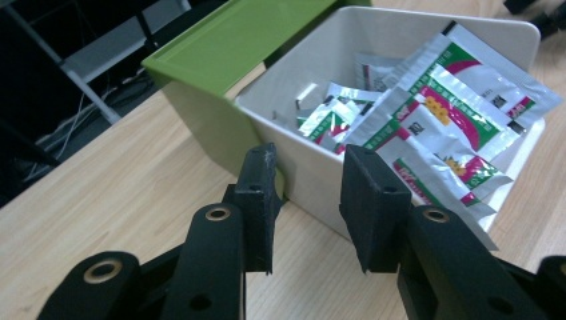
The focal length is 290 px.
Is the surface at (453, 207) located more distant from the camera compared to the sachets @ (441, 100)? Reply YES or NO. NO
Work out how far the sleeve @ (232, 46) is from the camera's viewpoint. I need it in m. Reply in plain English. Close to 0.221 metres.
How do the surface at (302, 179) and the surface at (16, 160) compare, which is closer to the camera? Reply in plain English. The surface at (302, 179) is the nearer one.
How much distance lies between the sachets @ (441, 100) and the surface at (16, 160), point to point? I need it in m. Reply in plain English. Around 2.160 metres.
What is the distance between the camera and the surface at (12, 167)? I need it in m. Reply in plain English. Around 1.574 metres.
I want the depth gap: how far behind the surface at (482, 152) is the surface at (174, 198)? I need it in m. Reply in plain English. Close to 0.119 metres.
